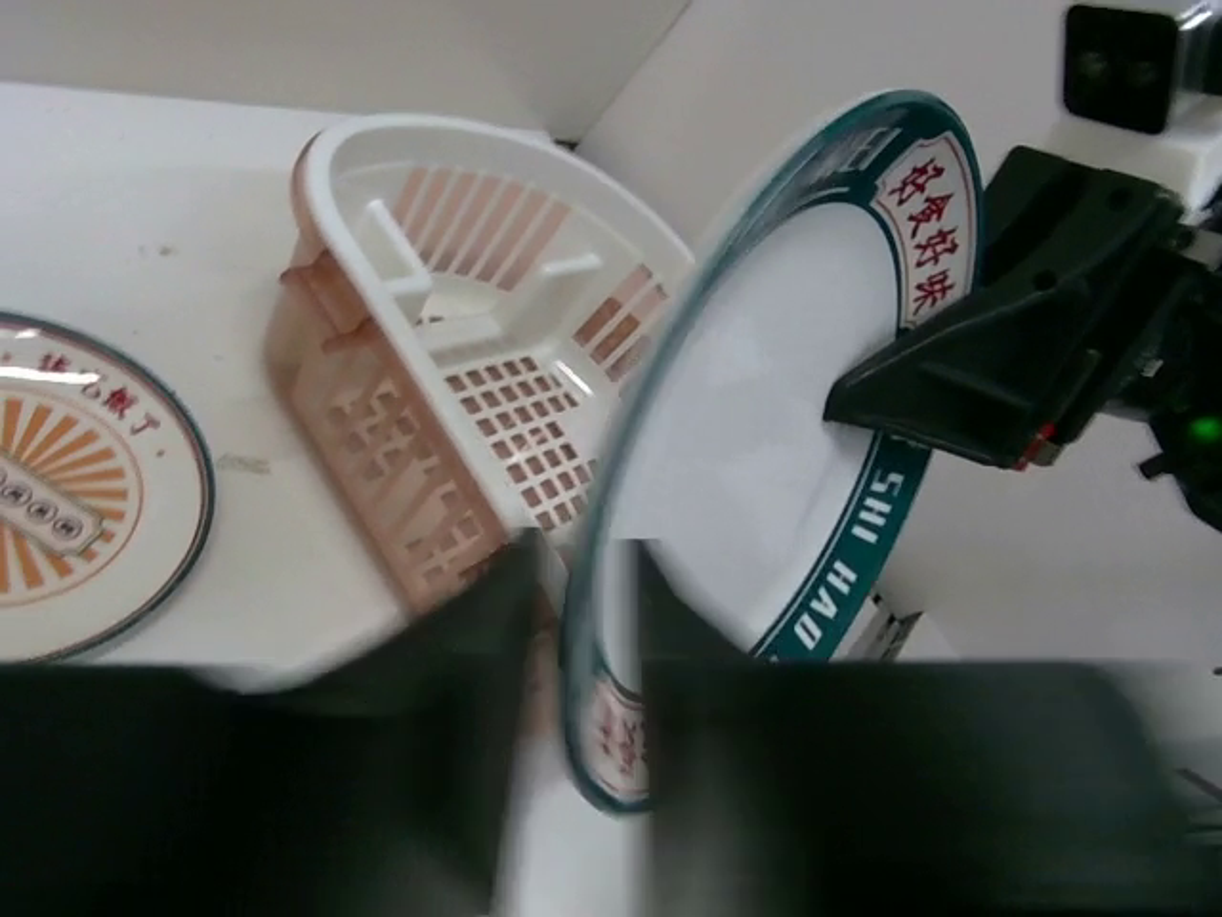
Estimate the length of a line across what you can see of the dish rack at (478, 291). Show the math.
Real size ≈ 29.9 cm
Edge pixels: (358, 522), (528, 133)
Apparent size = √((528 - 358)² + (522 - 133)²) = 425 px
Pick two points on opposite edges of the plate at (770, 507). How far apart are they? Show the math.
Real size ≈ 17.9 cm
Edge pixels: (606, 808), (931, 98)
Apparent size = √((931 - 606)² + (808 - 98)²) = 781 px
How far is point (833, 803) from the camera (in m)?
0.03
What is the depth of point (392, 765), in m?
0.06
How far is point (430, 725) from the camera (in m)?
0.07
